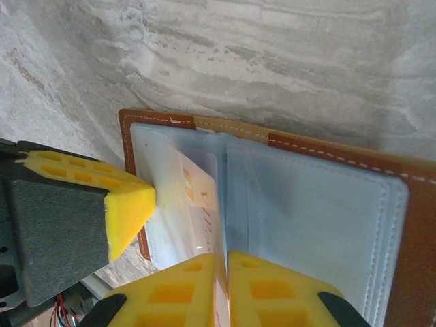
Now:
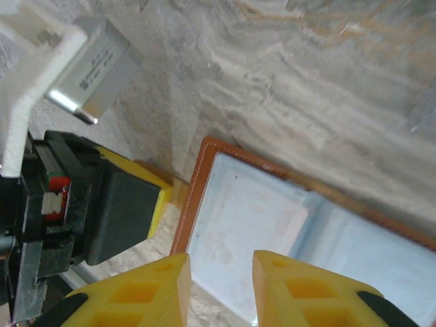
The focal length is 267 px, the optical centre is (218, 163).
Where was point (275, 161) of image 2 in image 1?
[174, 106]
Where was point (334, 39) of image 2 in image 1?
out of view
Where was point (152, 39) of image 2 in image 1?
[51, 18]
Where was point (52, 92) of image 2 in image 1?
moved
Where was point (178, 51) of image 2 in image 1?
[69, 20]
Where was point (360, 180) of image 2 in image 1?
[256, 94]
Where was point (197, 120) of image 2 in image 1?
[105, 88]
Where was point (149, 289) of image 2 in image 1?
on the gripper
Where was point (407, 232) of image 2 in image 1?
[321, 146]
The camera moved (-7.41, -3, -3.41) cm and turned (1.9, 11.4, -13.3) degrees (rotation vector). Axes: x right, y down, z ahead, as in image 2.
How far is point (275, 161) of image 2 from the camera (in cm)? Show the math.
In image 1: (174, 106)
Lens distortion: small
Without the rotation = (174, 106) rotated by (-1.9, -11.4, 13.3) degrees = (132, 97)
Parallax in x = 132 - 275 = -143 px
Pixels from centre = 132 - 218 = -86 px
Depth = (focal length * move right - pixels from centre * move ahead) / parallax = (267 * (-7.41) - (-86) * (-3.41)) / (-143) = (-1978.47 - 293.26) / (-143) = -2271.73 / (-143) = 15.9 cm
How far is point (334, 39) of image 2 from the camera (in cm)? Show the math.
In image 1: out of view, so can't triangulate
Depth ≈ 13.4 cm
